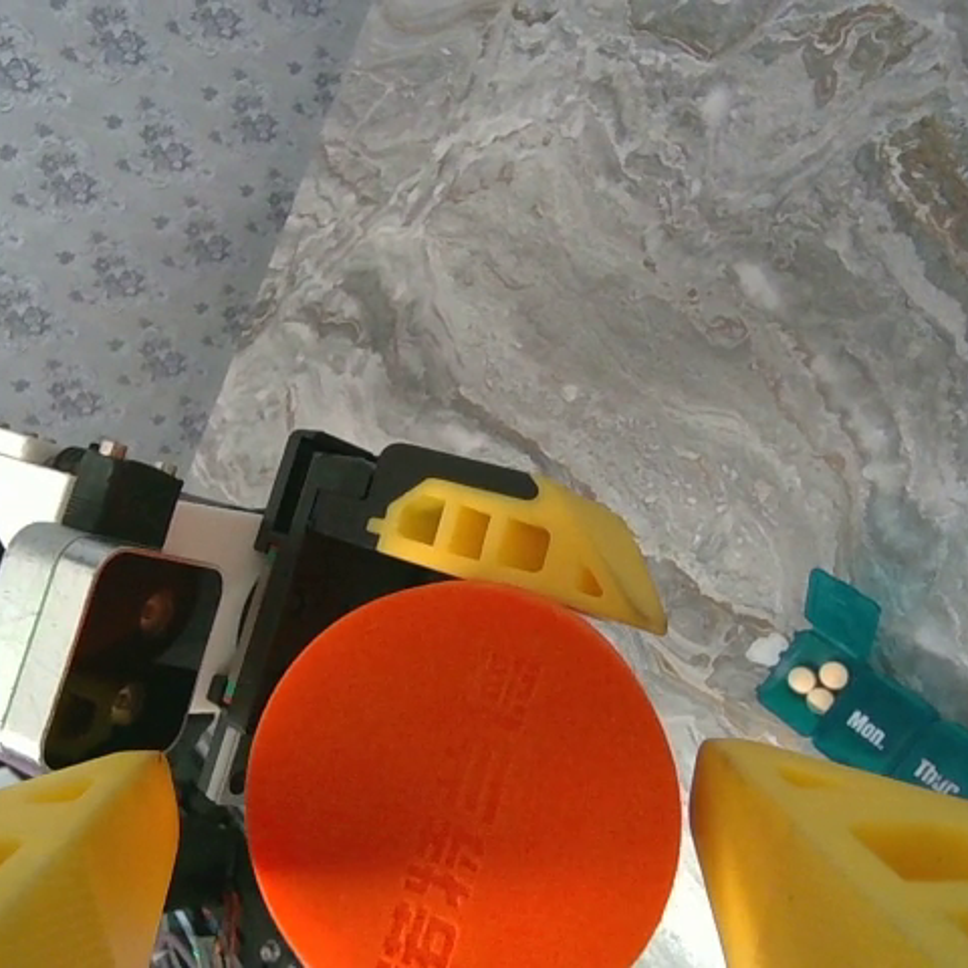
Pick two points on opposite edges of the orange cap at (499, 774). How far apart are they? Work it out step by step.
Physical span ≈ 4.7 cm
Edges: (249, 774), (674, 774)
Apparent span = 674 − 249 = 425 px
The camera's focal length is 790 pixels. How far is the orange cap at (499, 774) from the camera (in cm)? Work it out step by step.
Distance = focal length × physical span / apparent span = 790 × 4.7 / 425 = 8.7 cm
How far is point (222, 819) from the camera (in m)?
0.574
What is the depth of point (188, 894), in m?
0.552
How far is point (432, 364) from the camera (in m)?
0.536
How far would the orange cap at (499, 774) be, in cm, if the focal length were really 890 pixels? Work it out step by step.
Distance = focal length × physical span / apparent span = 890 × 4.7 / 425 = 9.8 cm
